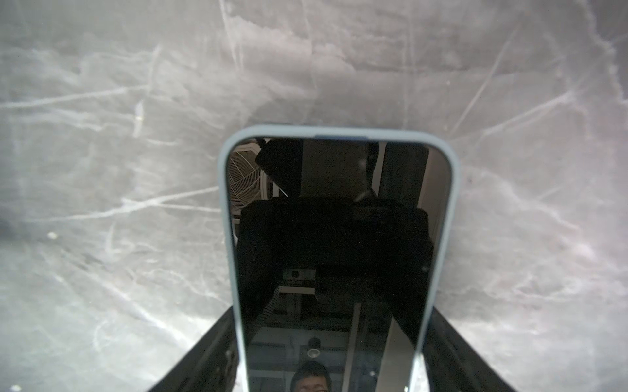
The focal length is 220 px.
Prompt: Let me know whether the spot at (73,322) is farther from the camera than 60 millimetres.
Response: yes

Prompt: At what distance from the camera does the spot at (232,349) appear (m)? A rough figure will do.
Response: 0.08 metres

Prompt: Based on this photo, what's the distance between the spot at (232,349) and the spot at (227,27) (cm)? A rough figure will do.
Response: 10 centimetres

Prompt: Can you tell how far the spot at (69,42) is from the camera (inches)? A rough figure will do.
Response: 3 inches

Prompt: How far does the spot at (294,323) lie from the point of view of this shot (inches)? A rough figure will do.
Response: 3 inches

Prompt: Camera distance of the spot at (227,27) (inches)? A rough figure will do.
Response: 3 inches

